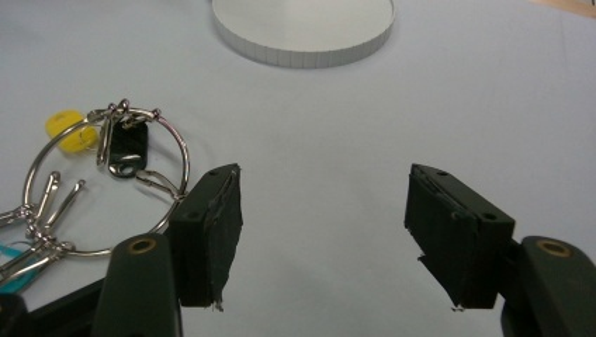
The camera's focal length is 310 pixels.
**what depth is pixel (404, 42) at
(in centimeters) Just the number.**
27.1

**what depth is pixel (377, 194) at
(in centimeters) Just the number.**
18.4

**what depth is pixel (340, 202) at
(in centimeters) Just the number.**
18.0

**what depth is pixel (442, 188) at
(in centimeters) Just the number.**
8.0

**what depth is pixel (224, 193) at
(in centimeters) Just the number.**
8.3

